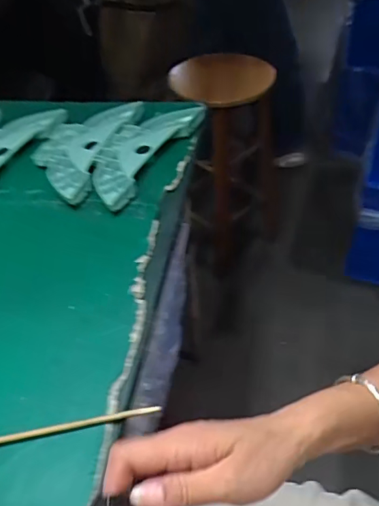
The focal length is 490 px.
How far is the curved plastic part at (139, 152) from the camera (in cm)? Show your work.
Edges: (201, 105), (107, 208)
Physical span ~ 21.0 cm
Apparent span = sqrt((201 - 107)**2 + (208 - 105)**2) = 139 px
Distance from the camera = focal length * physical span / apparent span = 490 * 21.0 / 139 = 74.0 cm
